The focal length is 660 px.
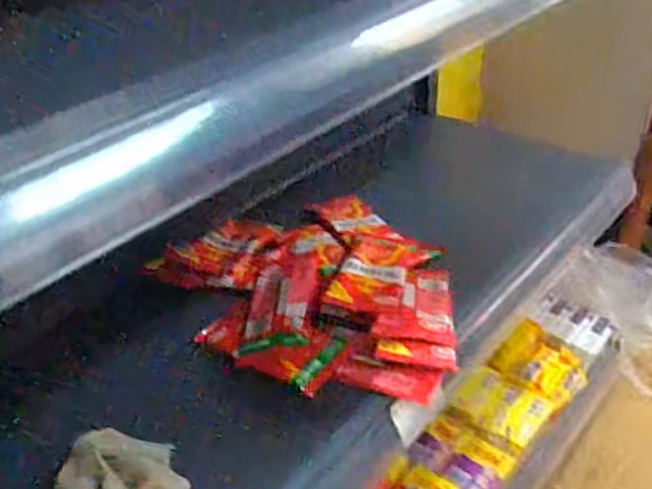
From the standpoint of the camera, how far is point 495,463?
87.4 cm

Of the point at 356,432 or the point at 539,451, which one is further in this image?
the point at 539,451

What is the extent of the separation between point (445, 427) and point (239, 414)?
426 mm

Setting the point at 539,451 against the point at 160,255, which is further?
the point at 539,451

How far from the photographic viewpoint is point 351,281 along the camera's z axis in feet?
2.235

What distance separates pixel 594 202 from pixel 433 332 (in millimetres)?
919

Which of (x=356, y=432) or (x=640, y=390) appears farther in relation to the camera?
(x=640, y=390)

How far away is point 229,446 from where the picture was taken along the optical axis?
0.582m

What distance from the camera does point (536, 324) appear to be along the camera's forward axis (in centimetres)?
105.7

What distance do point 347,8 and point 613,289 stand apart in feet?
3.342

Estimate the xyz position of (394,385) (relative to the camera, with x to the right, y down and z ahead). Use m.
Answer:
(0.063, 0.131, 0.612)

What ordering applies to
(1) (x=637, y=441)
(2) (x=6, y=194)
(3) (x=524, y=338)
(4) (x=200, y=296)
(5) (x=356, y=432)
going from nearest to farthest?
(2) (x=6, y=194), (5) (x=356, y=432), (4) (x=200, y=296), (3) (x=524, y=338), (1) (x=637, y=441)

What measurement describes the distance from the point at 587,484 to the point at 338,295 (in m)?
0.717

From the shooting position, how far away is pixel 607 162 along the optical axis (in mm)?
1406

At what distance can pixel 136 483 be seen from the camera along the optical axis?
0.531m

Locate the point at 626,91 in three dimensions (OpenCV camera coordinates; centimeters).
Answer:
(62.1, -31.7, 136.4)

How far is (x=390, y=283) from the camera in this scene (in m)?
0.680

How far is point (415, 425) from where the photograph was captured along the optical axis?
61.9cm

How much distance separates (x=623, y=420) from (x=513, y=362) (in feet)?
1.067

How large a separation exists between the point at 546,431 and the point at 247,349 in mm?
529

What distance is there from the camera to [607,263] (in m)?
1.277

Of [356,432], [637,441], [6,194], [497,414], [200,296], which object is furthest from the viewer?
[637,441]

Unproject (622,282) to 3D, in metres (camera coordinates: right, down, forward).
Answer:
(0.571, 0.073, 1.269)
